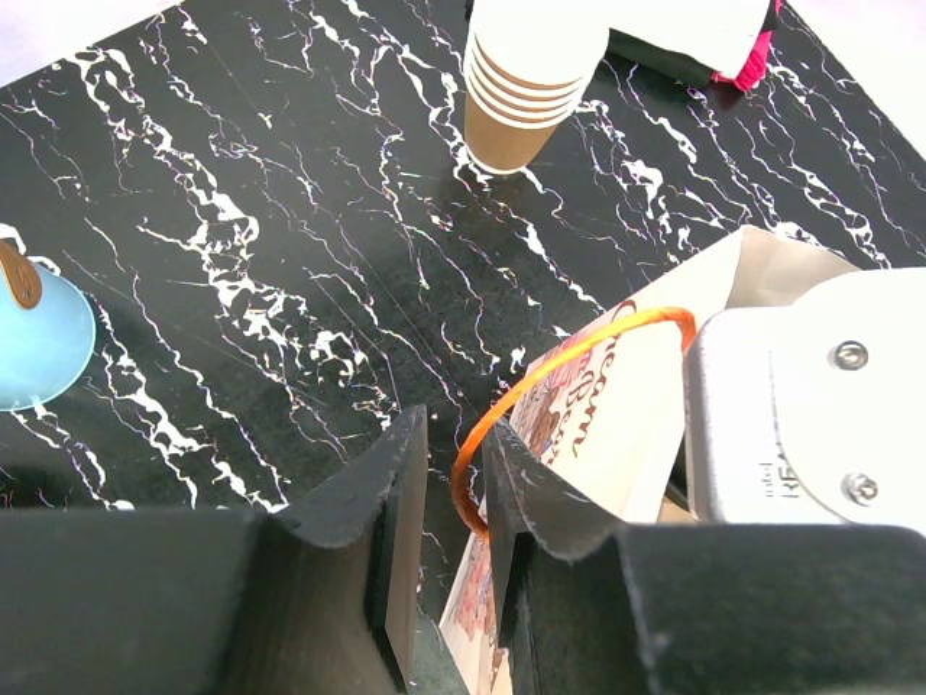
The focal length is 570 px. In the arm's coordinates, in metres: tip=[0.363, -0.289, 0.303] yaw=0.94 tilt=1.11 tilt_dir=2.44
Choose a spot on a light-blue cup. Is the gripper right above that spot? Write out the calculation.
Light-blue cup: at (47, 317)
Spot straight below the gripper: (405, 468)
Offset right in the picture ≈ -0.234 m
Offset up in the picture ≈ 0.089 m
Picture right, in the arm's axes = (cos(yaw), sin(yaw)) = (cos(0.94), sin(0.94)) = (0.590, 0.808)
Picture up, in the arm's axes = (-sin(yaw), cos(yaw)) = (-0.808, 0.590)
Move = offset right × picture right + offset up × picture up = -0.234 × (0.590, 0.808) + 0.089 × (-0.808, 0.590) = (-0.210, -0.137) m
Target = tip + move = (0.363, -0.289) + (-0.210, -0.137) = (0.153, -0.426) m
Distance to move = √((-0.210)² + (-0.137)²) = 0.251 m
Lined up (within 0.02 m)? 0.251 ≥ 0.02, so no
